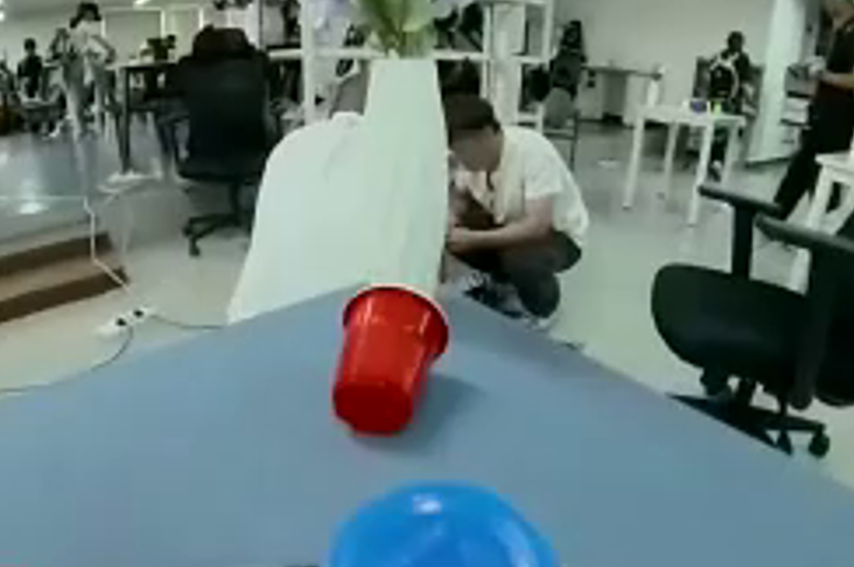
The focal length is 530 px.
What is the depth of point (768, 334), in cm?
108.0
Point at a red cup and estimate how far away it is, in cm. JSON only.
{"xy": [393, 334], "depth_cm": 32.5}
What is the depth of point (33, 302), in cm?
202.0
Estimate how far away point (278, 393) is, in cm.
35.7
